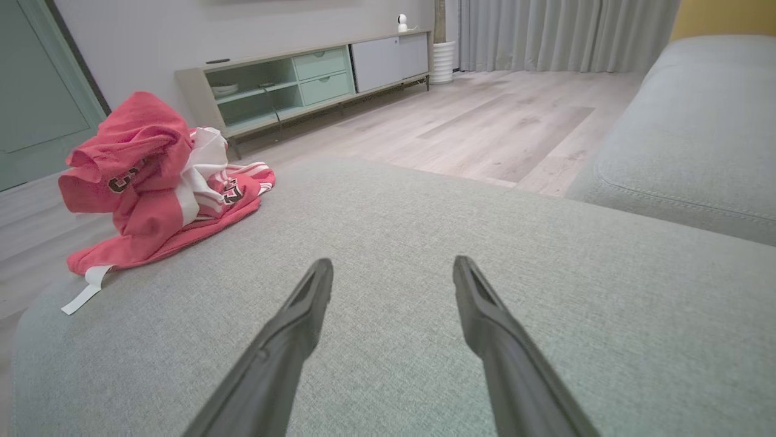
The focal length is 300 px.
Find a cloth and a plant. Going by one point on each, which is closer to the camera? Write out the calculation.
Cloth: pixel (152, 175), depth: about 29.3 cm
Plant: pixel (440, 34), depth: about 292.1 cm
Compare the depths: 29.3 < 292.1
Closer: cloth
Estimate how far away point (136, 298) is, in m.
0.27
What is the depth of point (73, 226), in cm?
131.2
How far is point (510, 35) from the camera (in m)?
3.10
